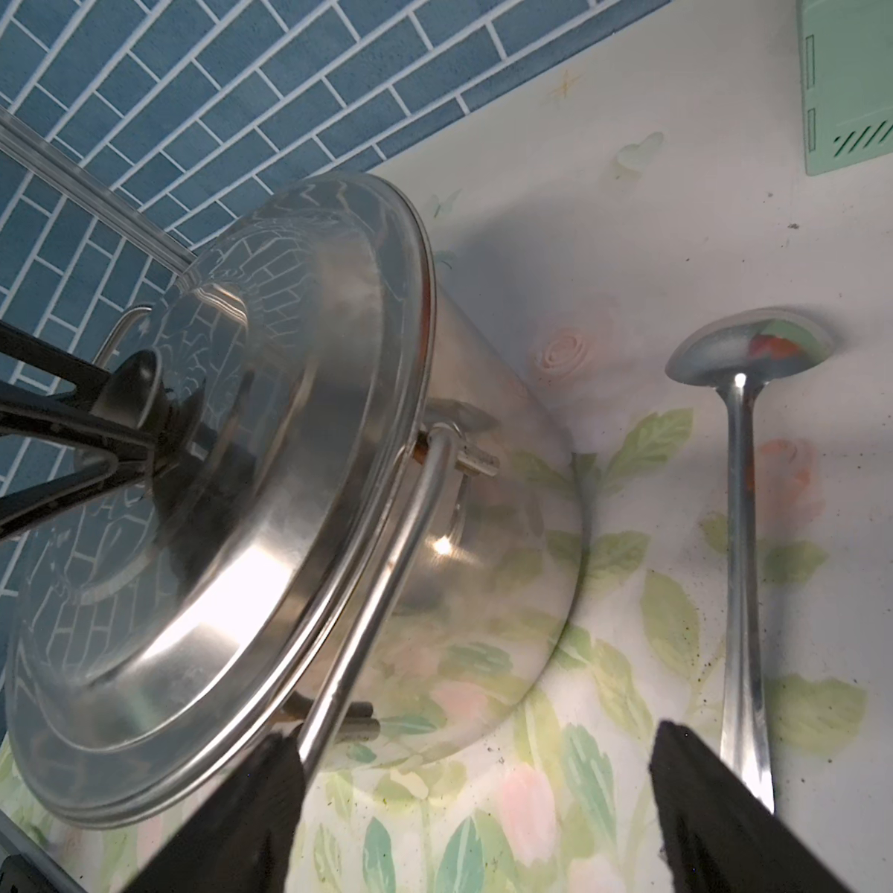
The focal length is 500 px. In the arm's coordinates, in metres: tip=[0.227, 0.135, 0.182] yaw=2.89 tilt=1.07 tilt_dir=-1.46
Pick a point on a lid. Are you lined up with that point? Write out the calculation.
Lid: at (190, 581)
Where the gripper would land if it went straight down: (680, 756)
Offset right in the image ≈ -0.100 m
Offset up in the image ≈ 0.043 m
Image right, in the arm's axes = (cos(yaw), sin(yaw)) = (cos(2.89), sin(2.89)) = (-0.969, 0.249)
Image up, in the arm's axes = (-sin(yaw), cos(yaw)) = (-0.249, -0.969)
Move = offset right * image right + offset up * image up = -0.100 * (-0.969, 0.249) + 0.043 * (-0.249, -0.969) = (0.086, -0.067) m
New position = tip + move = (0.227, 0.135) + (0.086, -0.067) = (0.313, 0.068) m
Distance to move = sqrt(0.086^2 + (-0.067)^2) = 0.109 m
Lined up (within 0.02 m)? 0.109 >= 0.02, so no
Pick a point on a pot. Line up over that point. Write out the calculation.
Pot: at (348, 559)
Where the gripper would land if it went straight down: (680, 756)
Offset right in the image ≈ -0.043 m
Offset up in the image ≈ 0.045 m
Image right, in the arm's axes = (cos(yaw), sin(yaw)) = (cos(2.89), sin(2.89)) = (-0.969, 0.249)
Image up, in the arm's axes = (-sin(yaw), cos(yaw)) = (-0.249, -0.969)
Move = offset right * image right + offset up * image up = -0.043 * (-0.969, 0.249) + 0.045 * (-0.249, -0.969) = (0.030, -0.054) m
New position = tip + move = (0.227, 0.135) + (0.030, -0.054) = (0.257, 0.081) m
Distance to move = sqrt(0.030^2 + (-0.054)^2) = 0.062 m
Lined up to begin with (within 0.02 m)? 0.062 >= 0.02, so no
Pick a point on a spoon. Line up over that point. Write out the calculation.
Spoon: at (760, 345)
Where the gripper would land if it went straight down: (680, 756)
Offset right in the image ≈ 0.077 m
Offset up in the image ≈ 0.177 m
Image right, in the arm's axes = (cos(yaw), sin(yaw)) = (cos(2.89), sin(2.89)) = (-0.969, 0.249)
Image up, in the arm's axes = (-sin(yaw), cos(yaw)) = (-0.249, -0.969)
Move = offset right * image right + offset up * image up = 0.077 * (-0.969, 0.249) + 0.177 * (-0.249, -0.969) = (-0.119, -0.152) m
New position = tip + move = (0.227, 0.135) + (-0.119, -0.152) = (0.108, -0.017) m
Distance to move = sqrt((-0.119)^2 + (-0.152)^2) = 0.193 m
Lined up to begin with (within 0.02 m)? 0.193 >= 0.02, so no
